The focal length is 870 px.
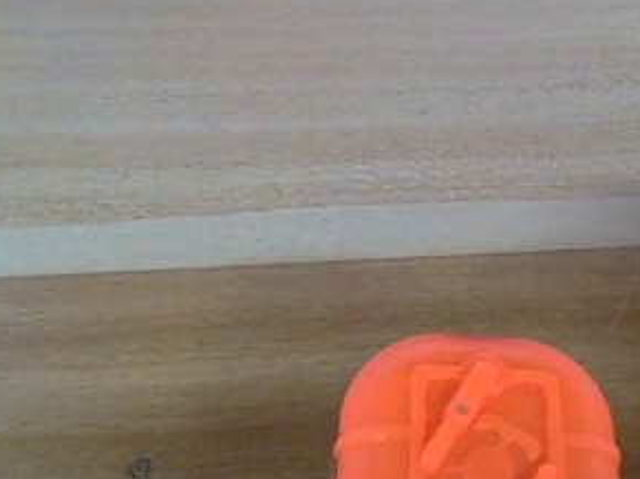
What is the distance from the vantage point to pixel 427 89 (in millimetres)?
146

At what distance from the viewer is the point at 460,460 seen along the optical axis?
7.1 centimetres

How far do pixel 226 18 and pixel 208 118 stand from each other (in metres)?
0.03

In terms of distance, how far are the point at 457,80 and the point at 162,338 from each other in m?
0.07

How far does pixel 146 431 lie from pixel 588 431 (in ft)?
0.21

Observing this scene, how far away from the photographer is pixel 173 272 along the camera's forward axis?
0.424 feet

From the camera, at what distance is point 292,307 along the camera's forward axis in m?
0.12

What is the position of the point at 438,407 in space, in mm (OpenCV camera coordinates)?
(10, 15, 75)

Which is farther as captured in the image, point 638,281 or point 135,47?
point 135,47

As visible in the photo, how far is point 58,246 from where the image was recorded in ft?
0.44

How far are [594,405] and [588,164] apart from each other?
6.7 centimetres

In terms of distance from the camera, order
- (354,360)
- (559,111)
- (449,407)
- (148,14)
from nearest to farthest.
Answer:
(449,407) < (354,360) < (559,111) < (148,14)

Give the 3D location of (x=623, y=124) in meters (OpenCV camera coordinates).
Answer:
(0.049, -0.019, 0.137)

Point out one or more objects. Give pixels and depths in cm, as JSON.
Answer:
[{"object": "light brown wooden shelf", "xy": [389, 27], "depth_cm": 15.6}]

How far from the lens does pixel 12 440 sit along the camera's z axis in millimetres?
116

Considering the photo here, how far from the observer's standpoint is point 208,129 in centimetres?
14.5

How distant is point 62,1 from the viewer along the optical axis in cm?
16.8

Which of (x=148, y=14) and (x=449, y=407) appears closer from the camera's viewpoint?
(x=449, y=407)
